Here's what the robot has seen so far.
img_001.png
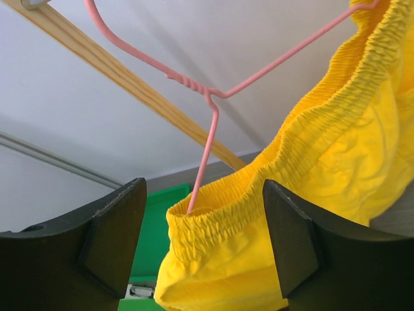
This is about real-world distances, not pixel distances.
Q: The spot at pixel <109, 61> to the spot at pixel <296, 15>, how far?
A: 27 centimetres.
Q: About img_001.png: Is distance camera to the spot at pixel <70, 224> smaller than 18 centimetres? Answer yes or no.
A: Yes.
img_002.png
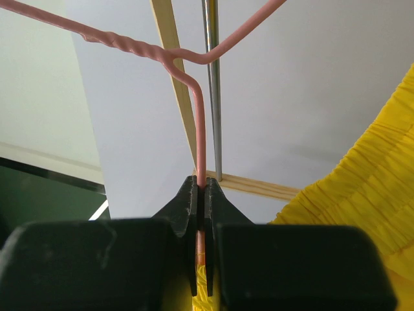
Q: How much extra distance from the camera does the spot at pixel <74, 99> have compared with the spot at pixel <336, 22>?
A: 33 centimetres.
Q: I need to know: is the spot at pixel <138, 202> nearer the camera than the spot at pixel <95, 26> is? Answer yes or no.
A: No.
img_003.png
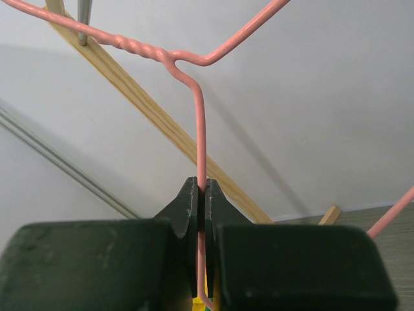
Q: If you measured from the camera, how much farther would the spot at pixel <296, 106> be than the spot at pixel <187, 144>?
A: 6 centimetres.
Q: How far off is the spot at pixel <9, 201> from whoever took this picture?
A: 68 centimetres.
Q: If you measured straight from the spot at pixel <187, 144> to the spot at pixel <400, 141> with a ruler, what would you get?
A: 34 centimetres.
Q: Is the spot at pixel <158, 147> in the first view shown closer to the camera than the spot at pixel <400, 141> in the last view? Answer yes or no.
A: No.
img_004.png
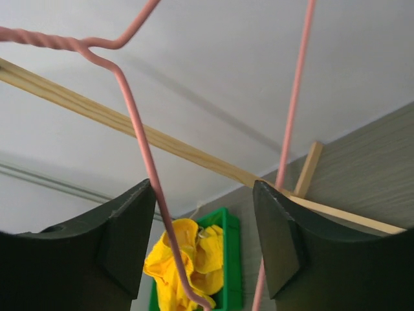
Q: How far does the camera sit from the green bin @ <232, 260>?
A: 59 centimetres.
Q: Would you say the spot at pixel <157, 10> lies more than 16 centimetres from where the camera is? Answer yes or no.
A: Yes.
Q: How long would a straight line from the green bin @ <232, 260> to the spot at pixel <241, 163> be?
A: 24 centimetres.
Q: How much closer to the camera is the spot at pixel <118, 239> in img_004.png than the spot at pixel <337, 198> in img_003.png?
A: 46 centimetres.
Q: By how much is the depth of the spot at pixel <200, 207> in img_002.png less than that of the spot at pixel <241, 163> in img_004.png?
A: 54 centimetres.
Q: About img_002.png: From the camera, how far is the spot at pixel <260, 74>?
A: 46 centimetres.
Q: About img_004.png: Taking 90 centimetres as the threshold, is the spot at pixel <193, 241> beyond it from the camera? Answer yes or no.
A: No.
